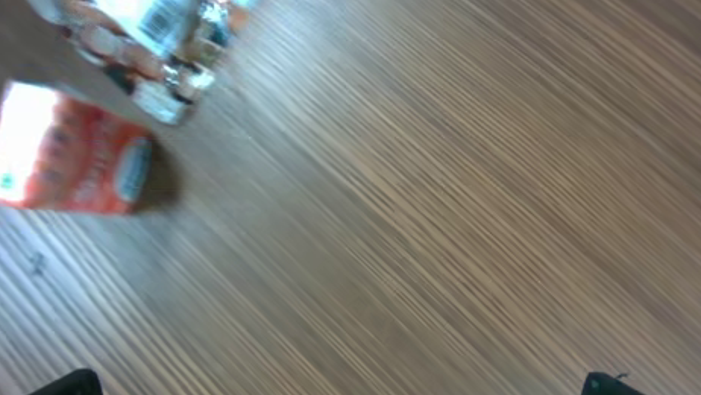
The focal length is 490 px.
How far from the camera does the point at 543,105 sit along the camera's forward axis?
0.785 ft

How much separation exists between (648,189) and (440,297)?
108mm

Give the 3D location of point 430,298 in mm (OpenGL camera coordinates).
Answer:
(39, -50, -242)

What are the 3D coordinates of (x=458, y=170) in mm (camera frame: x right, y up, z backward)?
(53, 13, -244)

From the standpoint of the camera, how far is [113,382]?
0.267m

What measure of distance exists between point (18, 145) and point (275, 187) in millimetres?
115

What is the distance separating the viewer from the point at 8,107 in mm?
206

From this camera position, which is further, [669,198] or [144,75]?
[144,75]

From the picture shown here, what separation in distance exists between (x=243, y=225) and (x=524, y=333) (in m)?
0.150

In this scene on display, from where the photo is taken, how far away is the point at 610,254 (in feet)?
0.753

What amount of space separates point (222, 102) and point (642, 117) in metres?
0.209

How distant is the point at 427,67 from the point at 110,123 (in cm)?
15.7

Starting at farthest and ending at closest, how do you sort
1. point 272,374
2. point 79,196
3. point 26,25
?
point 26,25
point 272,374
point 79,196

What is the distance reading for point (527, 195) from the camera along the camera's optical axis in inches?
9.35

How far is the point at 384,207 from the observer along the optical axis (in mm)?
248

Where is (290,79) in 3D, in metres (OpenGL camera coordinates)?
(-0.032, 0.062, -0.261)

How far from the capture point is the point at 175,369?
261 millimetres

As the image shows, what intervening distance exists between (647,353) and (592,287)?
0.123 feet

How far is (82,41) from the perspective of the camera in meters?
0.254

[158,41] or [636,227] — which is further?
[158,41]

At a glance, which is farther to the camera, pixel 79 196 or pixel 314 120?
pixel 314 120

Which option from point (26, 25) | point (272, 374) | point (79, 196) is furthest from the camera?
point (26, 25)

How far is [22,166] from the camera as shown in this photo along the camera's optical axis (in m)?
0.201
